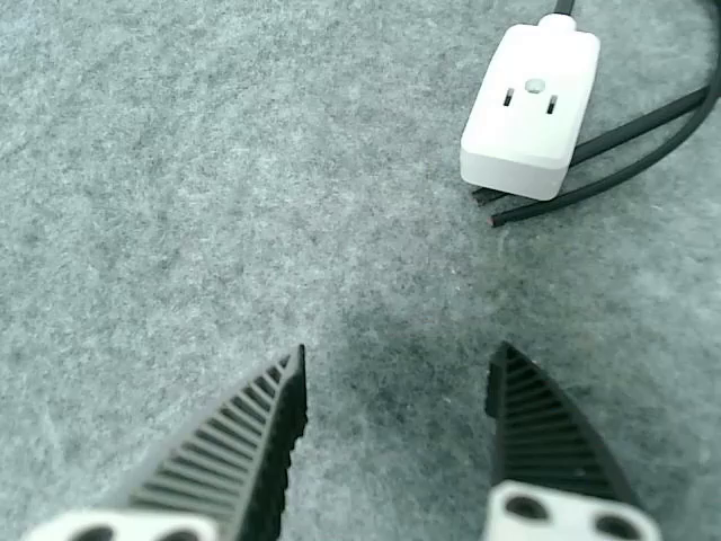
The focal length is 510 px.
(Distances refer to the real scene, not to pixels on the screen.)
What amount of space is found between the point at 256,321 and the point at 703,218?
0.136 metres

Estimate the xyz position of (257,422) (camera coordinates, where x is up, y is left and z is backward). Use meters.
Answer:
(-0.029, 0.019, -0.097)

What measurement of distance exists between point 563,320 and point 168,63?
167mm

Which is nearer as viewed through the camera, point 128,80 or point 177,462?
point 177,462

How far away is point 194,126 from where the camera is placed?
183 millimetres

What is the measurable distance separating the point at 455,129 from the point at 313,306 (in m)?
0.074

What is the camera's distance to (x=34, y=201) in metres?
0.185

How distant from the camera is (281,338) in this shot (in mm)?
157

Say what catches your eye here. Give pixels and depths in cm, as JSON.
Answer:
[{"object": "white rectangular socket block", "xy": [530, 107], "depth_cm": 14.0}]

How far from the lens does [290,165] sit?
0.567ft

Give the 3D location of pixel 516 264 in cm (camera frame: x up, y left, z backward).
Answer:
(0.2, -4.8, -15.2)

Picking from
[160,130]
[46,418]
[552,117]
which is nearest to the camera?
[552,117]

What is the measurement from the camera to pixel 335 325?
0.155 meters

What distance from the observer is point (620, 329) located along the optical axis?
0.143 m

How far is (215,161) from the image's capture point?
0.583 ft

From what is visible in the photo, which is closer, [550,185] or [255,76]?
[550,185]

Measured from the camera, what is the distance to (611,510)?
2.92 inches

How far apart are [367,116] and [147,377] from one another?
0.111 meters
